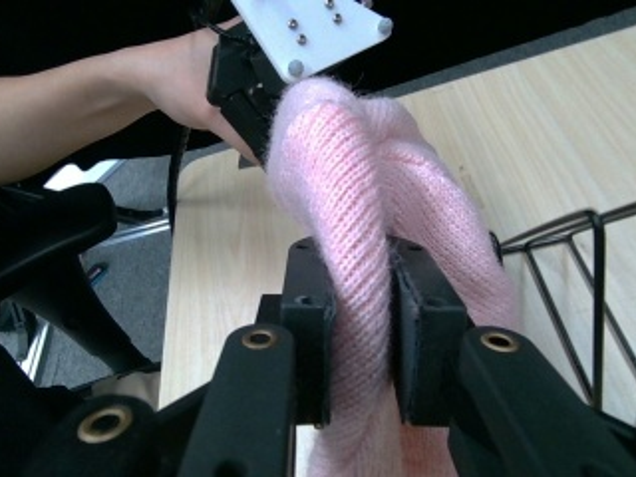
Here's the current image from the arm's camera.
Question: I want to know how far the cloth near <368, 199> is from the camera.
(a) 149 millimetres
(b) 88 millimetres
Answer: b

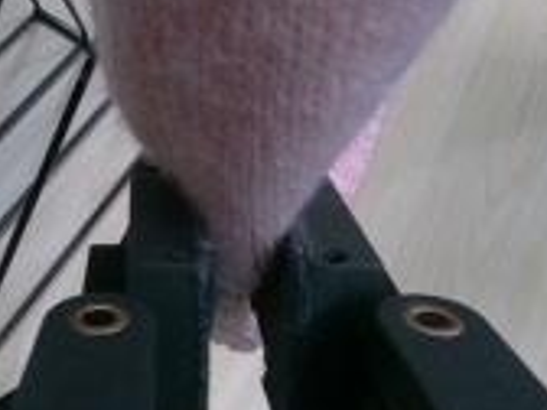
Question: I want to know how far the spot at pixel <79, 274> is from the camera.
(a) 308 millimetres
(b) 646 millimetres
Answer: a

